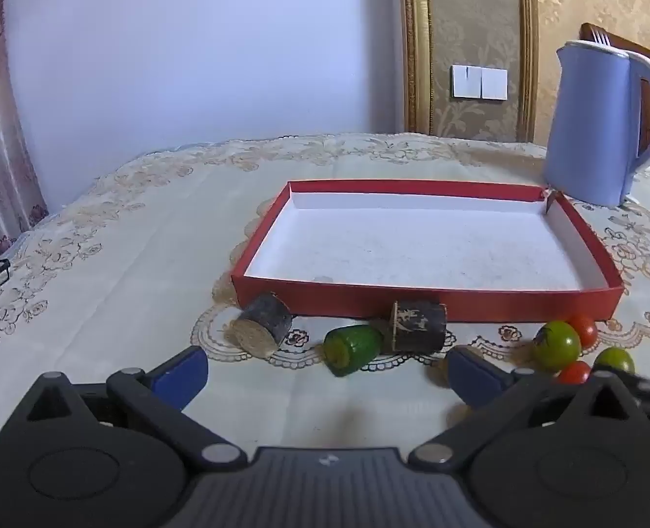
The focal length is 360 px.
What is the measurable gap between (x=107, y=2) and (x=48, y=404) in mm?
1152

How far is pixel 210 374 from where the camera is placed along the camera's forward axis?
0.754ft

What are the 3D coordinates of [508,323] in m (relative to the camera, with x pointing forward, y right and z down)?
(0.249, 0.139, 0.046)

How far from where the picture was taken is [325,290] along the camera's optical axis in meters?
0.253

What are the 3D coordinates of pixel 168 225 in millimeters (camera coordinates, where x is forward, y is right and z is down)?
(425, -196, -47)

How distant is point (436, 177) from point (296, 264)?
276 mm

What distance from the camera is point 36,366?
22.9 cm

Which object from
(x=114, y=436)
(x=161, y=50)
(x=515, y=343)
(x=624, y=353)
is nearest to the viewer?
(x=114, y=436)

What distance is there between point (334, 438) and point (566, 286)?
24.0 centimetres

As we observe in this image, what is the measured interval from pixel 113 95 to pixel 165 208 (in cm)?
69.4

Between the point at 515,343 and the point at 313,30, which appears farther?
the point at 313,30

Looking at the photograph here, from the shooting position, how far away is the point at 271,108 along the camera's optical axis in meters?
0.934

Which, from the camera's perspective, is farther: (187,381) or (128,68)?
(128,68)

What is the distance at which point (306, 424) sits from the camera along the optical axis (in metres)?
0.196

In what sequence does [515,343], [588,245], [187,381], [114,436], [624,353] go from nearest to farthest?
[114,436] < [187,381] < [624,353] < [515,343] < [588,245]

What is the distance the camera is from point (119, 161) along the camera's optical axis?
960mm

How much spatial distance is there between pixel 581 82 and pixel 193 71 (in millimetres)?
913

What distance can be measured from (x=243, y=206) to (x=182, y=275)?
0.147 metres

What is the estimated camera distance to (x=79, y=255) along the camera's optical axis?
383 mm

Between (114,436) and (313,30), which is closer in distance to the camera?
(114,436)

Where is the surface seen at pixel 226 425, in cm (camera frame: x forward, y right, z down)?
(19.5, -5.8, 9.6)

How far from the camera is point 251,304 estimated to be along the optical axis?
0.243 meters

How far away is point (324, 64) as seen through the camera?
88.0 centimetres
